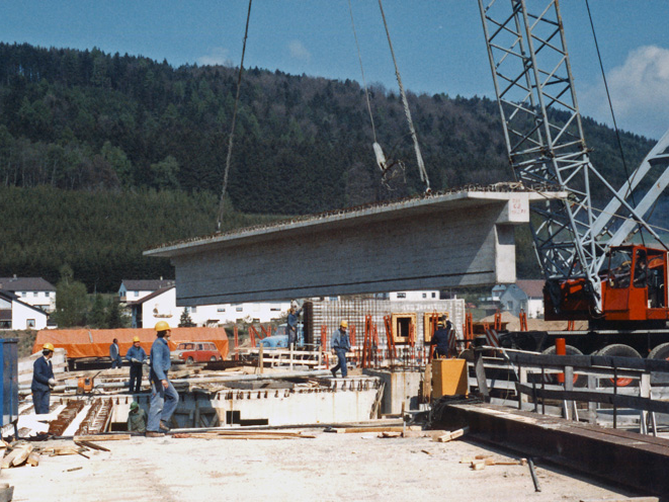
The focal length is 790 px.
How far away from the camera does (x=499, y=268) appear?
794 inches

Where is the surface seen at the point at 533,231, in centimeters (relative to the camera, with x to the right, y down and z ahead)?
(611, -60, 2437)

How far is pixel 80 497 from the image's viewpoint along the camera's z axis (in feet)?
25.9

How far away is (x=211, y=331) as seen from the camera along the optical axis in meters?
50.9

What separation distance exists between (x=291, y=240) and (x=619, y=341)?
39.2 feet

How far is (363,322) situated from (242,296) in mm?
8329

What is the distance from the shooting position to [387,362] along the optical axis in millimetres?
31425

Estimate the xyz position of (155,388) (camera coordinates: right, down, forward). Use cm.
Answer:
(-297, 227, 1302)

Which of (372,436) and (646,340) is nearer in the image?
(372,436)

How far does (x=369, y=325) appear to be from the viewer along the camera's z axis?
29921mm

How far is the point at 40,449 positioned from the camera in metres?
10.5

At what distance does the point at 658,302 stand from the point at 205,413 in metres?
13.0

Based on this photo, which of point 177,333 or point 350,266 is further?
point 177,333

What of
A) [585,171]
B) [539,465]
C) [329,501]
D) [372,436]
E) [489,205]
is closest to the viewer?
[329,501]

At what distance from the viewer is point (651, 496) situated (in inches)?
299

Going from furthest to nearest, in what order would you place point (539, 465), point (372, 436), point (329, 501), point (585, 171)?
point (585, 171) > point (372, 436) > point (539, 465) > point (329, 501)

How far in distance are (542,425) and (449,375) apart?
3406 millimetres

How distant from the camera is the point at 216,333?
1997 inches

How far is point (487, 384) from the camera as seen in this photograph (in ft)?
42.9

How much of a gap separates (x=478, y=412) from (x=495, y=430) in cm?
64

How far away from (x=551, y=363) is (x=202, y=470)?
4912 mm

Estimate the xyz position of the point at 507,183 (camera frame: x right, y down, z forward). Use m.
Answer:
(4.37, -1.70, 20.09)

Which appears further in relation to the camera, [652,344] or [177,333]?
[177,333]
